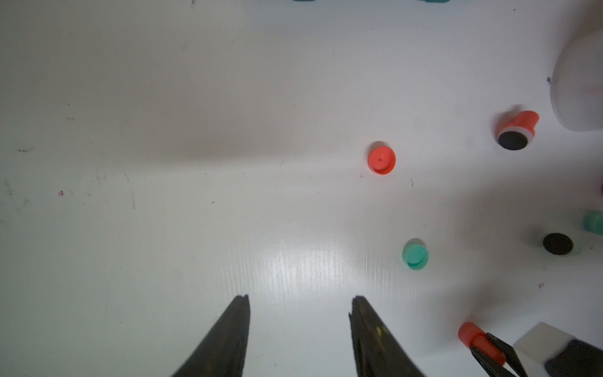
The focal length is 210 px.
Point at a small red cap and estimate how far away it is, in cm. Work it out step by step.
Position in the image: (382, 157)
Endpoints: (381, 146), (381, 174)
Size in the image = 174 - 146 = 28 px
Physical size ≈ 2.7 cm
Distance = focal length × physical size / size in the image = 210 × 2.7 / 28 = 20.2 cm
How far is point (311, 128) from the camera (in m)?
0.202
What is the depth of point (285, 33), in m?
0.189
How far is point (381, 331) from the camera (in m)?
0.072
